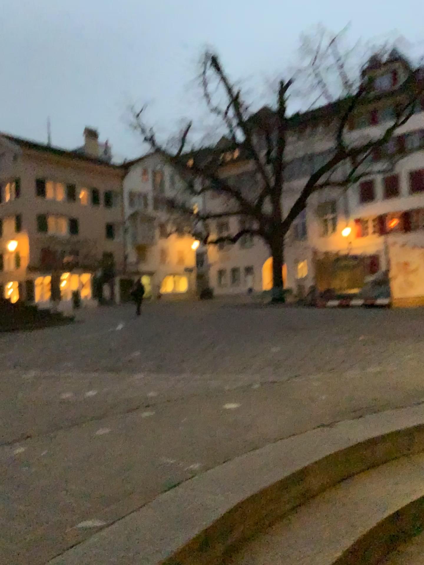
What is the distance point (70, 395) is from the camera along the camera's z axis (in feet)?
13.4

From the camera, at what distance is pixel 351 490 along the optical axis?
219cm

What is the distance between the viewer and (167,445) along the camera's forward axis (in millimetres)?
2508

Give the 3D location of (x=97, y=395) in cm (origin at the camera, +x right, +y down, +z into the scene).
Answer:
(-98, 103, 408)

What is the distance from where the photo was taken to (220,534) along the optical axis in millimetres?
1567

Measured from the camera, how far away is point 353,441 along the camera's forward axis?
2455 millimetres

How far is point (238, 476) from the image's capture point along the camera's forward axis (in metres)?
2.02

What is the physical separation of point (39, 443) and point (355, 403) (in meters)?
2.03

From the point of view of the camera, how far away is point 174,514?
5.45 feet

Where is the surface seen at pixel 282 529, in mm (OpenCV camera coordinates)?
(272, 964, 1793)

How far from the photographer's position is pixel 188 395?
4.03m

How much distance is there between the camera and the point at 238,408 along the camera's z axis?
338cm

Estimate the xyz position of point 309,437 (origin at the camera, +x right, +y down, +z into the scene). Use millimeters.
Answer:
(524, 859, 2521)

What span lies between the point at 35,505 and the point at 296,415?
1.71 m

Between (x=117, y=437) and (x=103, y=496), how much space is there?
93 centimetres
